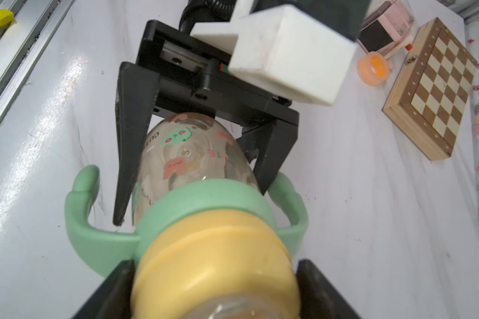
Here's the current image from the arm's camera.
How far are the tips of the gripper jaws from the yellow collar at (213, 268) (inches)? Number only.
1.1
